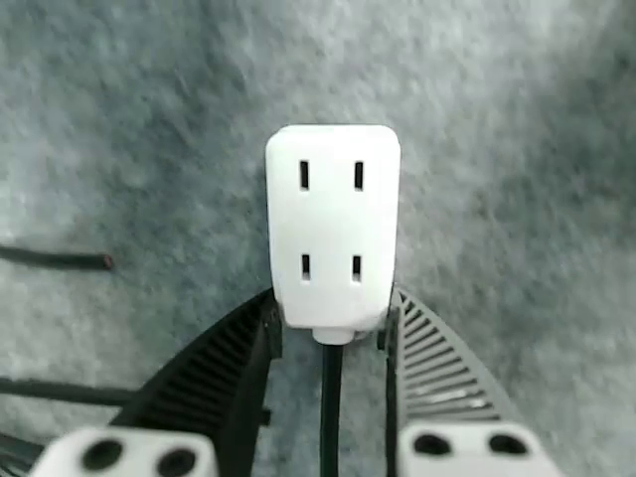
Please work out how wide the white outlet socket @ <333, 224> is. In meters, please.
Around 0.031 meters
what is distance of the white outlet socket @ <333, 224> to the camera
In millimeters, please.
Around 108 millimeters
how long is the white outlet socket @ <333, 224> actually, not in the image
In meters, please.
Around 0.056 meters
